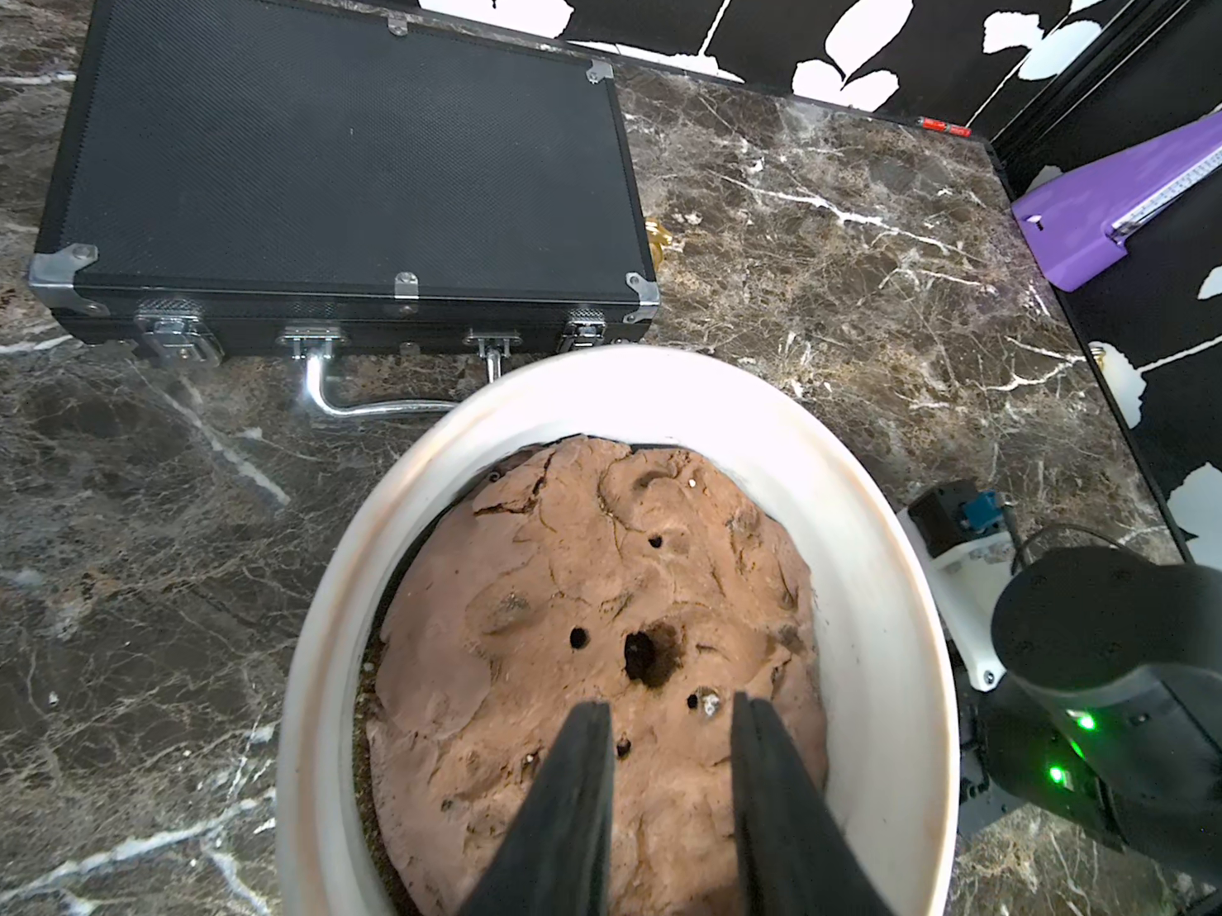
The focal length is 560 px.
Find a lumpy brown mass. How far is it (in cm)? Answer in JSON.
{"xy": [605, 579], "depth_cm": 21.5}
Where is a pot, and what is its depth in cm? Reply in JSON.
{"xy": [632, 393], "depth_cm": 22.0}
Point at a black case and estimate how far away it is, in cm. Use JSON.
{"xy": [363, 177], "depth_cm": 31.3}
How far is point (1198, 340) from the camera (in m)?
0.589
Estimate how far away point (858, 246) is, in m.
0.543
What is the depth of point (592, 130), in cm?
39.1
